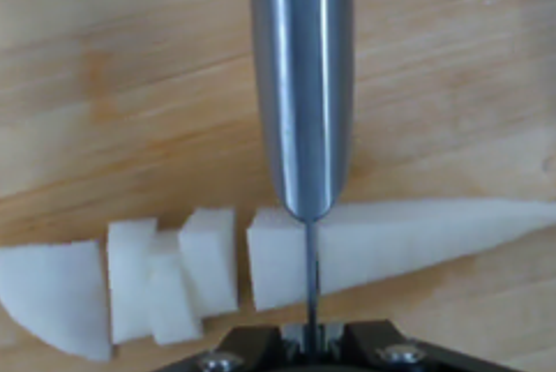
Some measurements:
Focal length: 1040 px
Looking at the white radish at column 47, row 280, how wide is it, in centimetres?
~2.8 centimetres
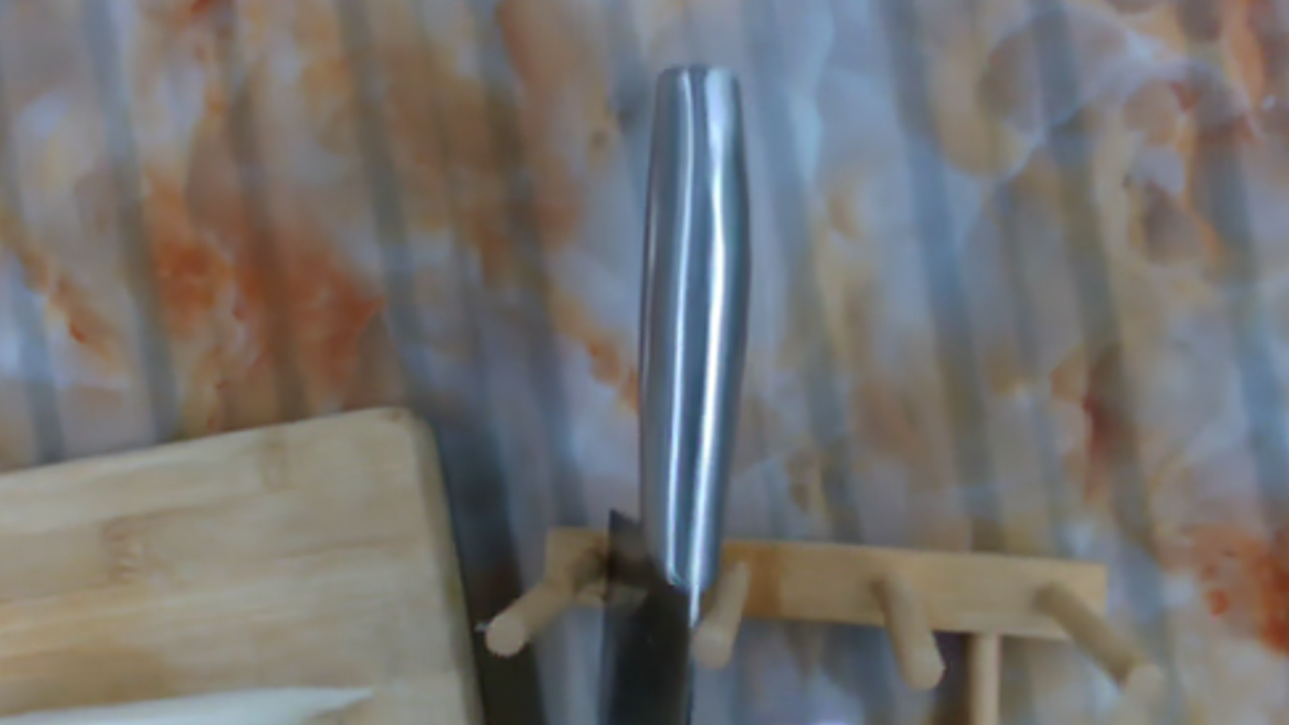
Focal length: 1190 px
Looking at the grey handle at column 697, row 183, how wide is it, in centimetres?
~2.4 centimetres
